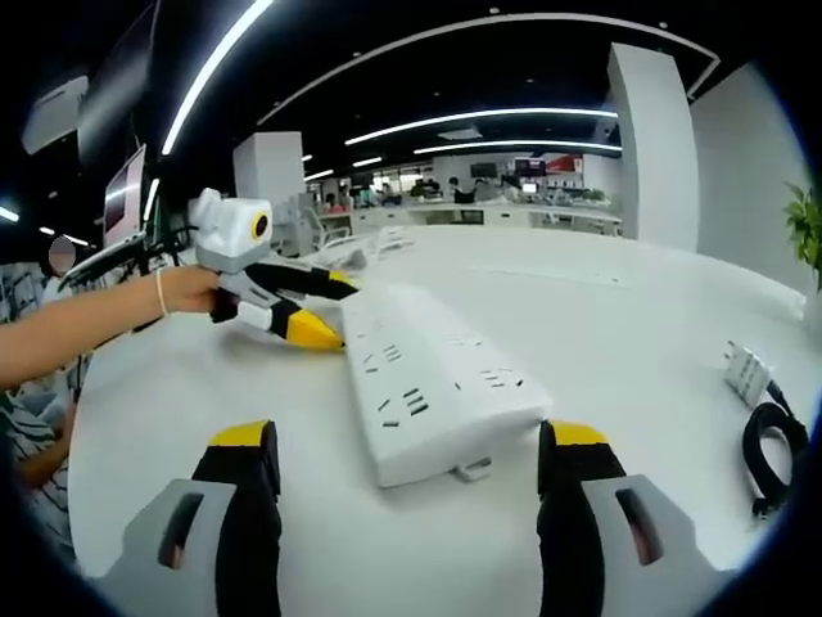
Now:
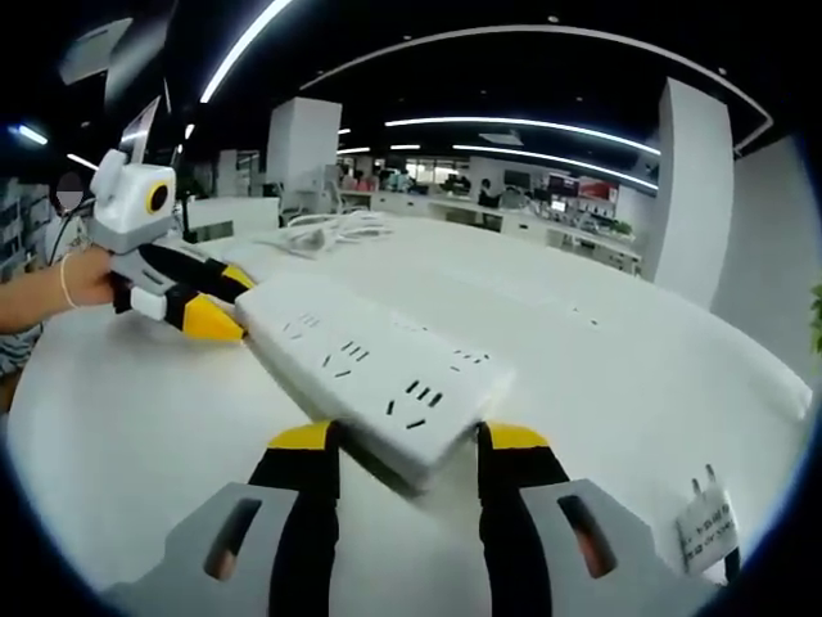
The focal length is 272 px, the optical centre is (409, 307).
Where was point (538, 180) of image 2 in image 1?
[504, 167]
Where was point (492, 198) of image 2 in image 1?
[467, 194]
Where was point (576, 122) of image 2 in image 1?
[531, 104]
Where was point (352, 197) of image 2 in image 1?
[330, 220]
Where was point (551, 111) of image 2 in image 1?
[504, 98]
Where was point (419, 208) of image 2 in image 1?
[400, 218]
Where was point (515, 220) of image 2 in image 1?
[496, 210]
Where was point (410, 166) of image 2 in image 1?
[376, 179]
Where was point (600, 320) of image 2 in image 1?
[616, 278]
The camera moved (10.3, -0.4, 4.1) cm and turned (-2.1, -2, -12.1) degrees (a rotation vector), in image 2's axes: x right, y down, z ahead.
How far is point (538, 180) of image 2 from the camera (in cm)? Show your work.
Same point in image 1: (504, 167)
Lens distortion: too large to triangulate
Depth by eye ≈ 428.9 cm
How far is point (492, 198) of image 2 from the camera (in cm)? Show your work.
Same point in image 1: (467, 194)
Lens distortion: too large to triangulate
Depth by eye ≈ 287.2 cm
